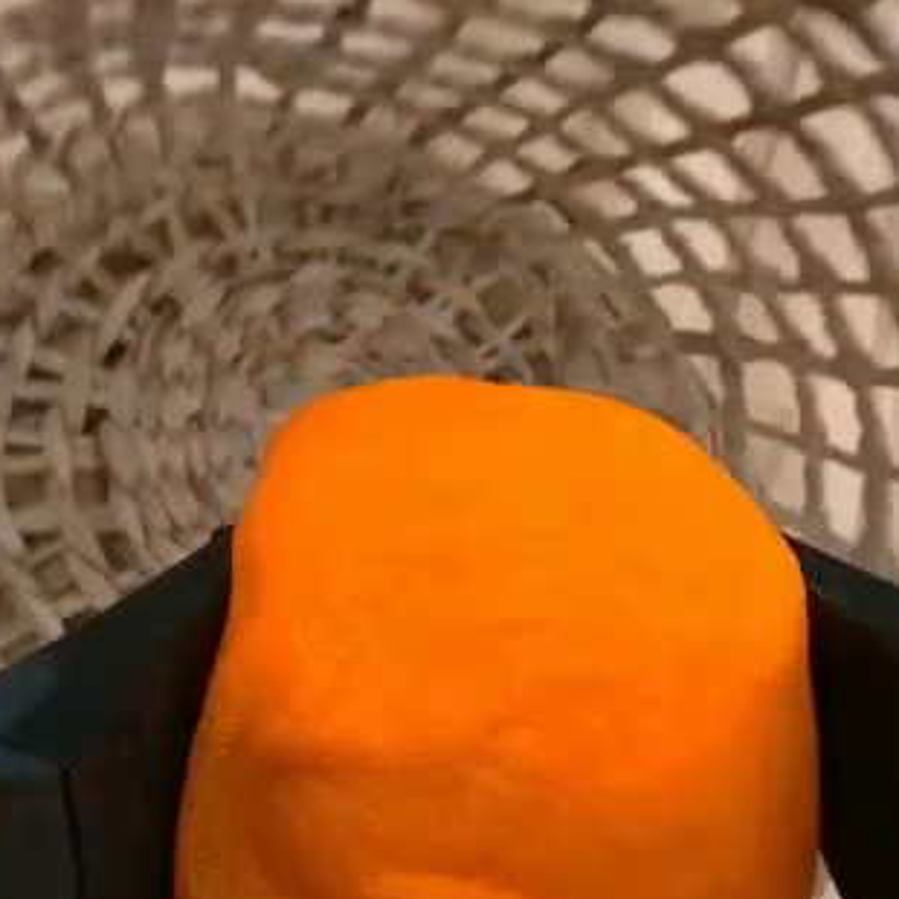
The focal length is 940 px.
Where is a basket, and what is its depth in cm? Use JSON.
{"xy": [39, 166], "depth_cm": 27.8}
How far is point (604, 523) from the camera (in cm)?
8.3
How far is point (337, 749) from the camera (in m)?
0.072
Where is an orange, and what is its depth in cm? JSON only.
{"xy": [508, 729], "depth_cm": 7.2}
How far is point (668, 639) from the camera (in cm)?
7.7
